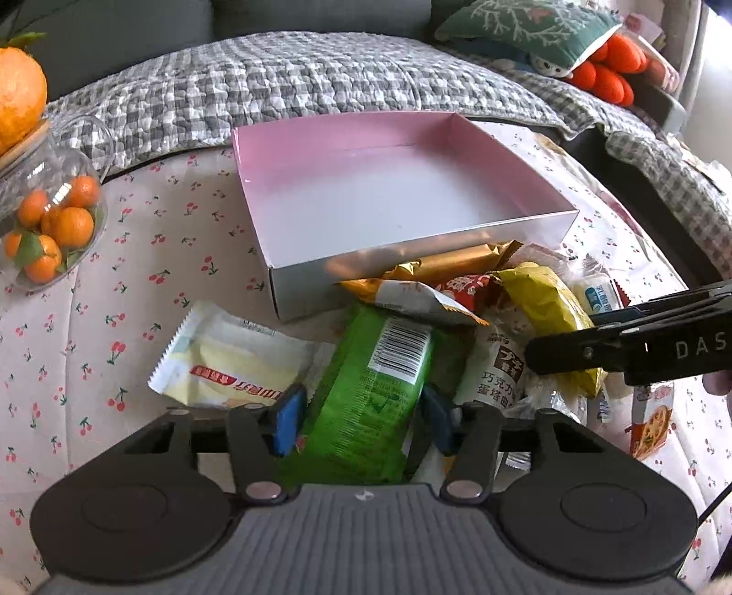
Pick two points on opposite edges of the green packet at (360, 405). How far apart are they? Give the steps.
Physical size ≈ 4.1 cm
Edge pixels: (316, 390), (409, 422)
Apparent size = √((409 - 316)² + (422 - 390)²) = 98 px
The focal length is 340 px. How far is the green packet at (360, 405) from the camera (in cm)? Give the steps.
Depth = focal length × physical size / apparent size = 340 × 4.1 / 98 = 14.2 cm
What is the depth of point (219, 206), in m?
0.27
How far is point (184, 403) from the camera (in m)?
0.16
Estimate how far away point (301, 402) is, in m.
0.13
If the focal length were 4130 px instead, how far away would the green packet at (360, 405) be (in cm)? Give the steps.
Depth = focal length × physical size / apparent size = 4130 × 4.1 / 98 = 172.8 cm
